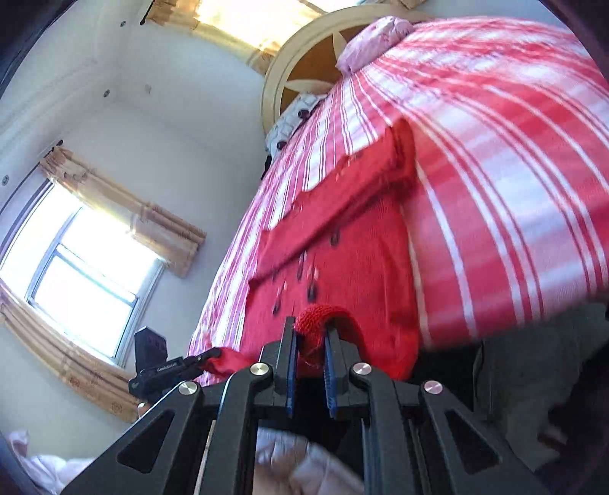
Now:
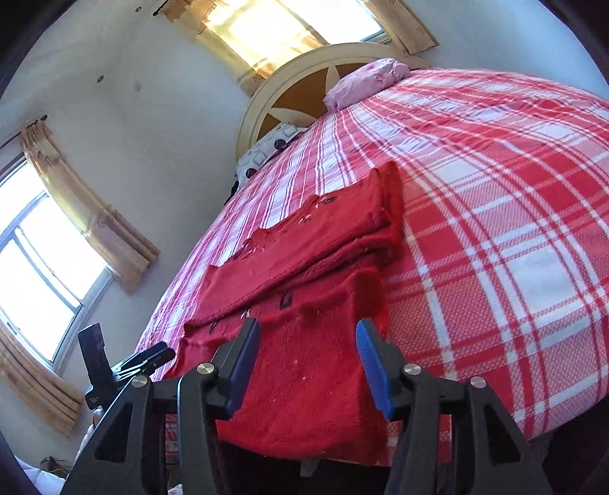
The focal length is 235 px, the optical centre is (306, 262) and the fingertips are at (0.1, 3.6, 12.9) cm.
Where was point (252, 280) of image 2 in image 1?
[303, 230]
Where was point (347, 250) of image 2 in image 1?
[376, 189]
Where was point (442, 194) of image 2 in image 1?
[443, 139]
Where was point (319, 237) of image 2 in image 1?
[354, 185]
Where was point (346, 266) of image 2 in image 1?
[376, 201]
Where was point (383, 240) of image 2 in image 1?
[400, 178]
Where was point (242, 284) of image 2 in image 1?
[295, 235]
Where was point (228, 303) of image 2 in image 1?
[286, 253]
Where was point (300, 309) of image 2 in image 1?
[347, 241]
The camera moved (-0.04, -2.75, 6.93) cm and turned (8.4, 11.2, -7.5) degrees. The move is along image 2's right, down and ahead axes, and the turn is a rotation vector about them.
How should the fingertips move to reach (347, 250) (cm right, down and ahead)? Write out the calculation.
Same point in image 1: (376, 189)
Lens distortion: too large to triangulate
Depth by eye ≈ 21.1 cm
Right of the camera = (x - centre x) · depth / focal length = (347 - 306) · 21.1 / 235 = 3.7 cm
Down from the camera = (y - centre y) · depth / focal length = (250 - 262) · 21.1 / 235 = -1.1 cm
From the fingertips = (right, down, depth) - fingertips = (3.7, -1.1, 21.1) - (0.1, 3.6, 12.9) = (3.6, -4.7, 8.2) cm
Between the fingers? no
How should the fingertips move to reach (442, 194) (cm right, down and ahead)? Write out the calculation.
Same point in image 1: (443, 139)
Lens distortion: too large to triangulate
Depth by eye ≈ 20.0 cm
Right of the camera ≈ 13.6 cm
Down from the camera ≈ -6.9 cm
From the fingertips = (right, down, depth) - fingertips = (13.6, -6.9, 20.0) - (0.1, 3.6, 12.9) = (13.5, -10.5, 7.1) cm
Between the fingers? no
